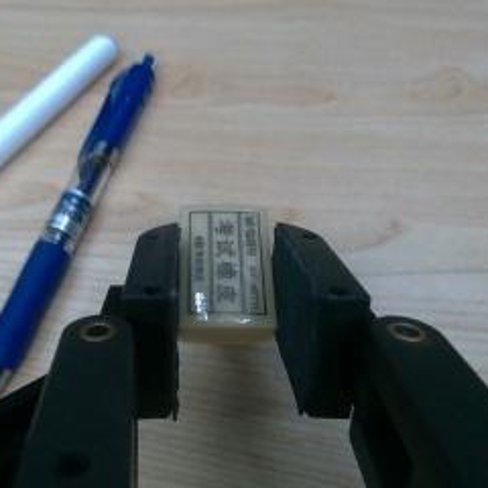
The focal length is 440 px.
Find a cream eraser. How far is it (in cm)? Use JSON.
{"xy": [226, 269], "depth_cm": 10.3}
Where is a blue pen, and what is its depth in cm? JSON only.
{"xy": [7, 340], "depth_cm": 12.3}
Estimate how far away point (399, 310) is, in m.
0.128
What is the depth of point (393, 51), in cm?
18.4
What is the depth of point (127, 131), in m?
0.165
